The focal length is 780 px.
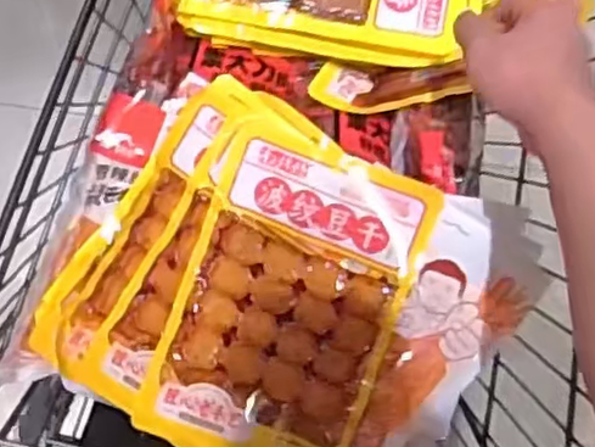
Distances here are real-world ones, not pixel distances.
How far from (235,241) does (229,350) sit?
81mm

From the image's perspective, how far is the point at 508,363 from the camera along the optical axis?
62.6cm

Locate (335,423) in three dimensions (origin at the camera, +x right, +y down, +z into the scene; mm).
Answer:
(28, 153, 597)

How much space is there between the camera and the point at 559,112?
1.487 ft

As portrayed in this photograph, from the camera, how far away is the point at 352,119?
2.257 feet

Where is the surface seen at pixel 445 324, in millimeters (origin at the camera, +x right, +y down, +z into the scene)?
(111, 77, 604)

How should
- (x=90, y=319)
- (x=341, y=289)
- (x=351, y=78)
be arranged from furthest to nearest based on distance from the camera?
(x=351, y=78)
(x=341, y=289)
(x=90, y=319)

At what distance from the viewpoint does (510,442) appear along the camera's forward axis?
60.0 cm

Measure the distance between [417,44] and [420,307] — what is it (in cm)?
23.3

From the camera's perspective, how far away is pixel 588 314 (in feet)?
1.28

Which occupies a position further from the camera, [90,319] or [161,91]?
[161,91]

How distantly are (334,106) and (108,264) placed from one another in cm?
25.2

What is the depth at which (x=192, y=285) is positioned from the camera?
0.57 m

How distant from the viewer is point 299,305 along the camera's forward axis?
595mm

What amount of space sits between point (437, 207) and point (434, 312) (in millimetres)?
80

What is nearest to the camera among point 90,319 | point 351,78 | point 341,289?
point 90,319

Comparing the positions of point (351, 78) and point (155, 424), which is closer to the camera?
point (155, 424)

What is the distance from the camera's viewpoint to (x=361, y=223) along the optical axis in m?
0.62

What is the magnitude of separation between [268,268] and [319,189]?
7.6 cm

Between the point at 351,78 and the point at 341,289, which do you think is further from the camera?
the point at 351,78

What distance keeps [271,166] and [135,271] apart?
136 mm

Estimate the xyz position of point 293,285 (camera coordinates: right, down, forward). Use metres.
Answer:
(-0.004, 0.048, 0.597)

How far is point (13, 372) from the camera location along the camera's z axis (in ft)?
1.91
